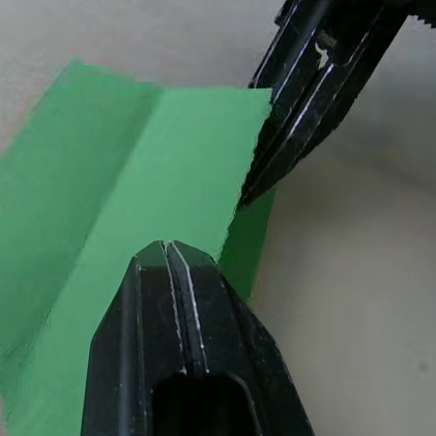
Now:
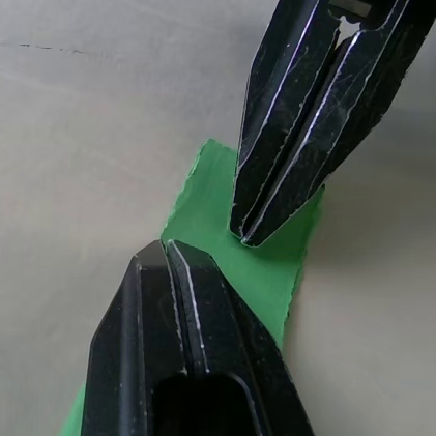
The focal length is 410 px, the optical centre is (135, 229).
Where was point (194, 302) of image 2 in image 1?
on the gripper
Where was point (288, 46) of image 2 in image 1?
moved
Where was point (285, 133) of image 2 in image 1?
moved
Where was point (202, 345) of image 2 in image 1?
on the gripper
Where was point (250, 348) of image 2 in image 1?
on the gripper
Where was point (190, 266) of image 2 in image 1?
on the gripper
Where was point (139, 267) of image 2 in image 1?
on the gripper
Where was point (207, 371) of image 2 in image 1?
on the gripper
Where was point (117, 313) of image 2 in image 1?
on the gripper
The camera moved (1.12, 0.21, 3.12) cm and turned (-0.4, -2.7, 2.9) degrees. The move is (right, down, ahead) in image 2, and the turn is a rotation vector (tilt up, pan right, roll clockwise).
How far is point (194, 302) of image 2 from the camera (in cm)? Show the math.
Match in image 1: it moves with the camera, so can't triangulate
Depth by eye ~ 6.8 cm
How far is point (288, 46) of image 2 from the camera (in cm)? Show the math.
Match in image 1: it moved, so can't triangulate
Depth by eye ~ 9.7 cm
